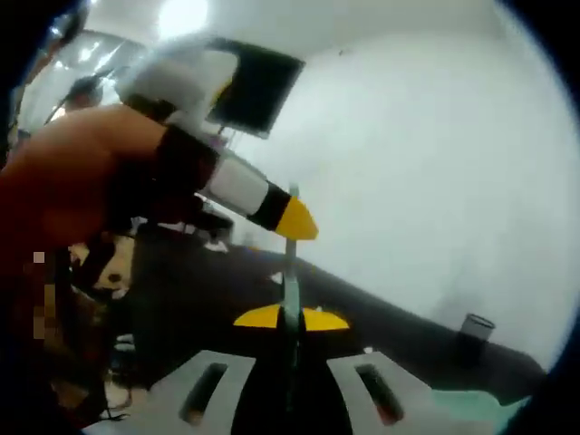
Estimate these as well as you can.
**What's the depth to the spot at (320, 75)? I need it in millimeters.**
1177

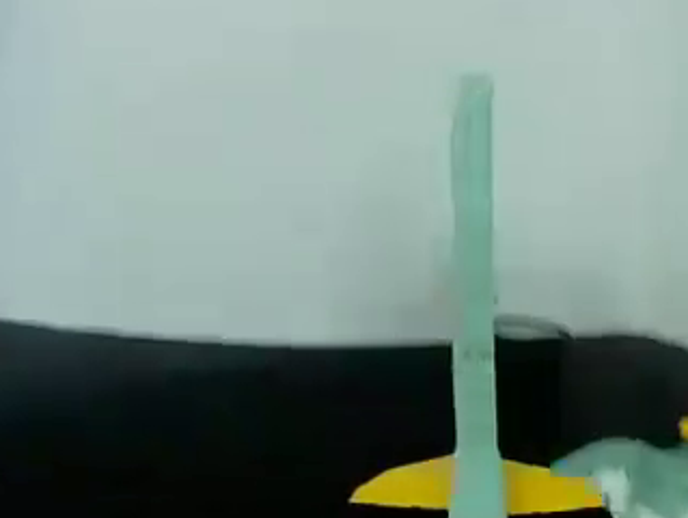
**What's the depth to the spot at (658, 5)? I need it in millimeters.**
639

